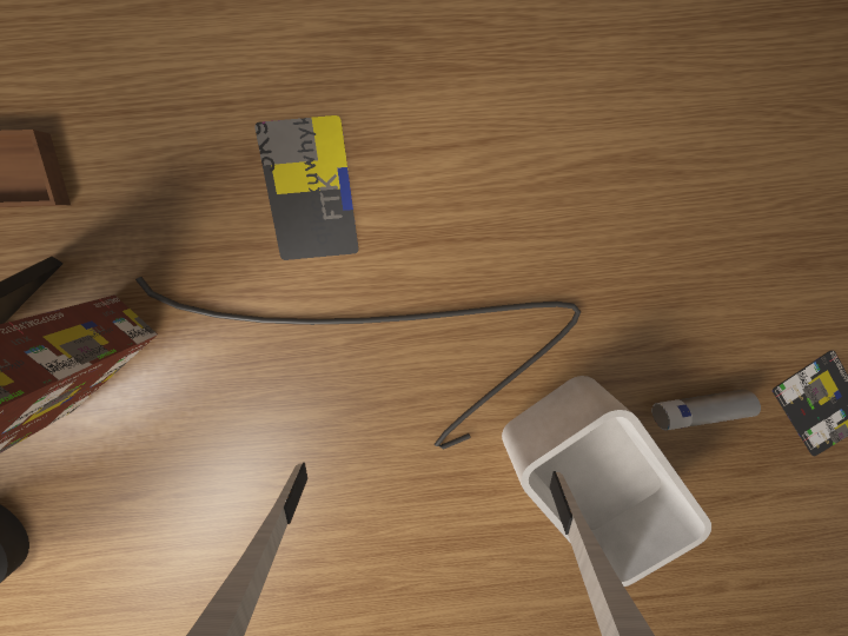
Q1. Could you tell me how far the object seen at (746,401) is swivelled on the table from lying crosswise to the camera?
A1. 9°

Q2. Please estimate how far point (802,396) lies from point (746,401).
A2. 0.069 m

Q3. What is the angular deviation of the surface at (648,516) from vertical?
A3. 0°

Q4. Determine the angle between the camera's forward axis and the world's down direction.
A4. 16°

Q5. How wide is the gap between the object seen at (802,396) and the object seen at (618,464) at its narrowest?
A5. 0.108 m

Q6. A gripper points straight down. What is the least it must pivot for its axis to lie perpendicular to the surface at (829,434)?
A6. 0°

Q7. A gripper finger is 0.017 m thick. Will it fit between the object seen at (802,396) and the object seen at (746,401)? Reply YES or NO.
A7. YES

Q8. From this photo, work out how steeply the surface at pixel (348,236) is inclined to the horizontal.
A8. 0°

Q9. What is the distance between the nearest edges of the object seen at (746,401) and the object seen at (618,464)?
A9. 0.017 m

